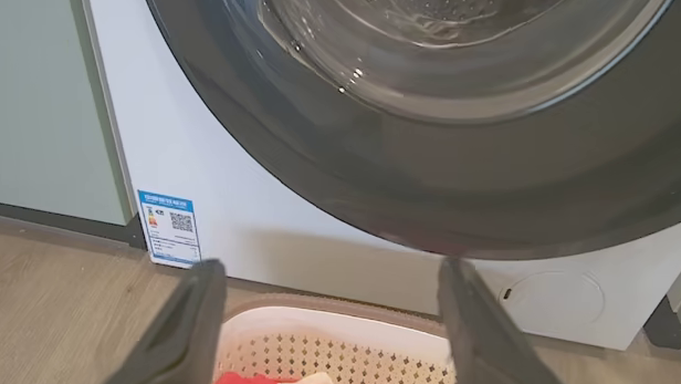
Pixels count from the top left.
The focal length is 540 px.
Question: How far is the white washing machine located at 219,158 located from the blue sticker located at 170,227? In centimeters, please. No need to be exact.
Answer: 14 centimetres.

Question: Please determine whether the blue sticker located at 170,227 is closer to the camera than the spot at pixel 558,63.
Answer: No.

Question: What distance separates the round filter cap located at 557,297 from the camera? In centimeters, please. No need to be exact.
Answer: 60 centimetres.

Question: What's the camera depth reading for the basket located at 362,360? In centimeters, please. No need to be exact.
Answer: 53 centimetres.

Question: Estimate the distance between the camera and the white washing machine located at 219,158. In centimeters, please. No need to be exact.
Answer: 57 centimetres.

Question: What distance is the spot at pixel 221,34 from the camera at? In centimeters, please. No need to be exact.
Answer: 45 centimetres.

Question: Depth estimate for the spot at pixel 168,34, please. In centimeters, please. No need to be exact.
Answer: 46 centimetres.

